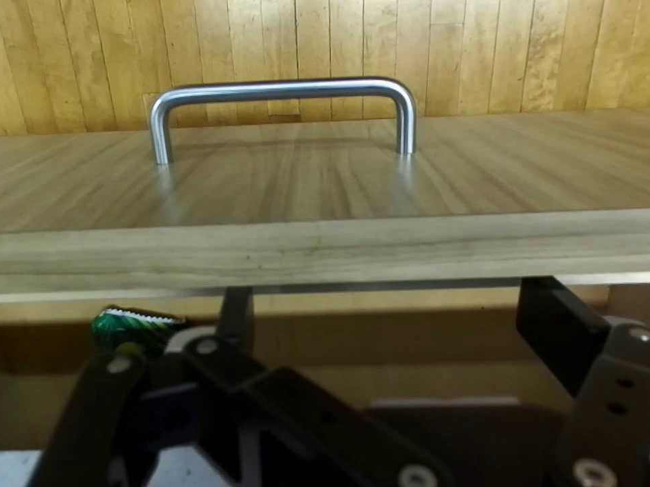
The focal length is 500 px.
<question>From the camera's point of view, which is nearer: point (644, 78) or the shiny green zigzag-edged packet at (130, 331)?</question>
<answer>The shiny green zigzag-edged packet at (130, 331).</answer>
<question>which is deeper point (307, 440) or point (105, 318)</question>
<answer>Point (105, 318).</answer>
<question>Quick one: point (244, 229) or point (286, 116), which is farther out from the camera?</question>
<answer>Point (286, 116).</answer>
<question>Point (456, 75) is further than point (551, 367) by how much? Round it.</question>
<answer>29 inches.</answer>
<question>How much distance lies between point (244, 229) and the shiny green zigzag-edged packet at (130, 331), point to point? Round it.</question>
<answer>6 inches.</answer>
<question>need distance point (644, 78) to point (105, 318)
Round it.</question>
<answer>39 inches.</answer>
